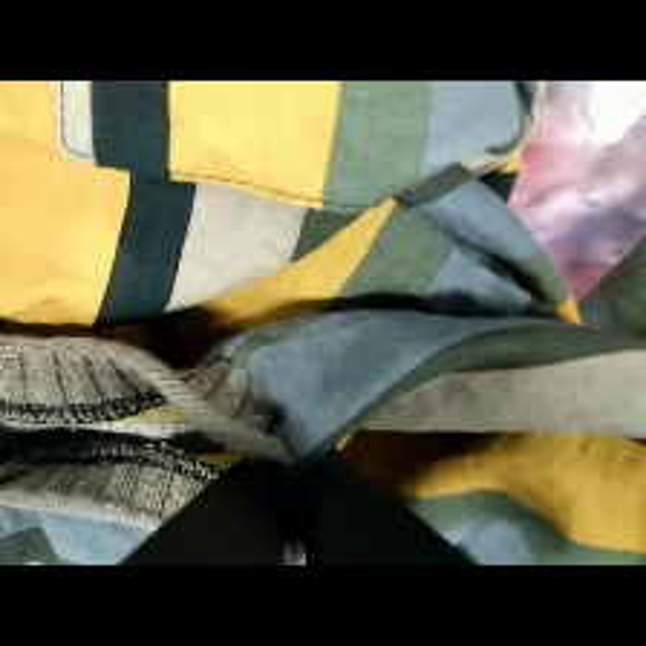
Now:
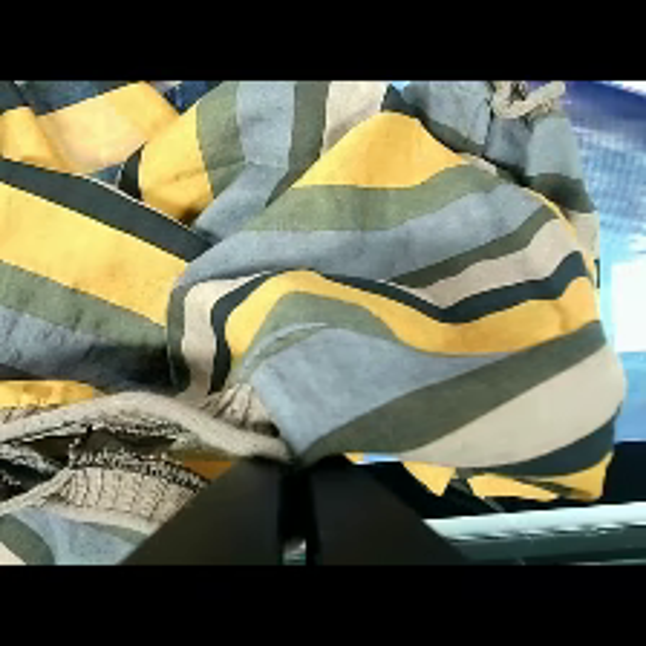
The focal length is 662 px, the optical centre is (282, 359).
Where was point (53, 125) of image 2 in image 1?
out of view
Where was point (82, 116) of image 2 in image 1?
out of view
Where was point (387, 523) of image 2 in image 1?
on the gripper
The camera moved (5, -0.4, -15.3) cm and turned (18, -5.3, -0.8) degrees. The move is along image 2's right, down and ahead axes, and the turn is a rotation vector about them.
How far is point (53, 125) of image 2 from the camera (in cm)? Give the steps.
In image 1: out of view, so can't triangulate
Depth ≈ 26.3 cm
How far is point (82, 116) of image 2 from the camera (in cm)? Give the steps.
In image 1: out of view, so can't triangulate
Depth ≈ 26.4 cm
